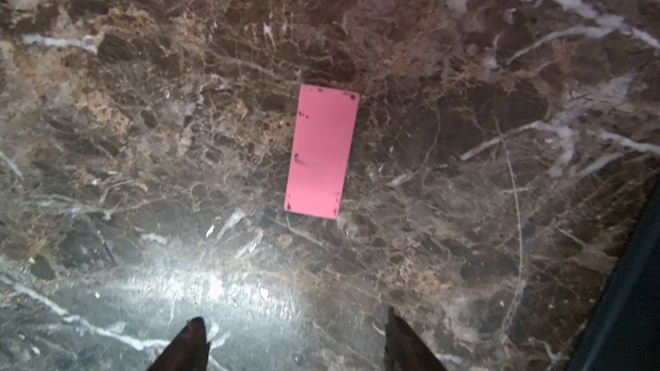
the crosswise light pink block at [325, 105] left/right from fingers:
right by 0.6 inches
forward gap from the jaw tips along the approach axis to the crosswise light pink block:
2.7 inches
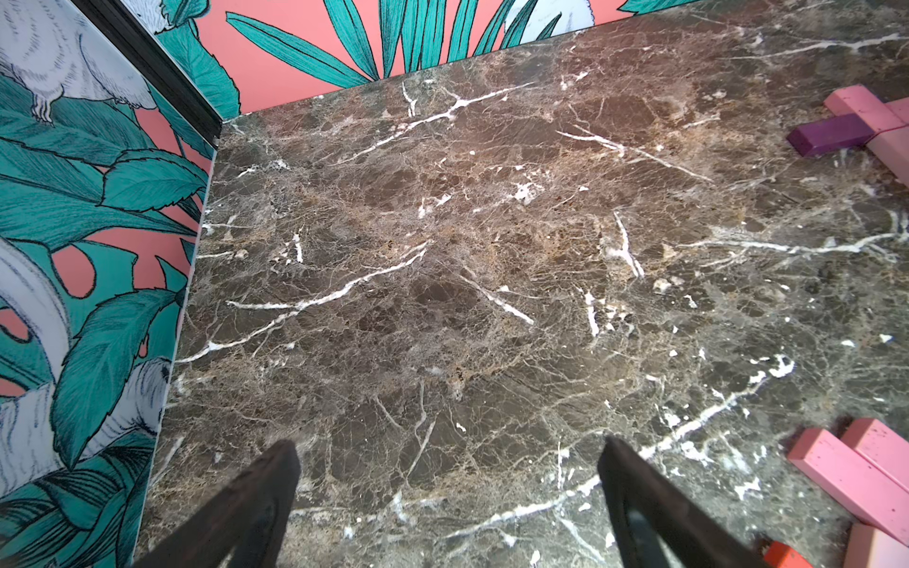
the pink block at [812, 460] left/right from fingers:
right by 9.9 inches
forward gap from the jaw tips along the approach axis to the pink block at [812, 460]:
3.1 inches
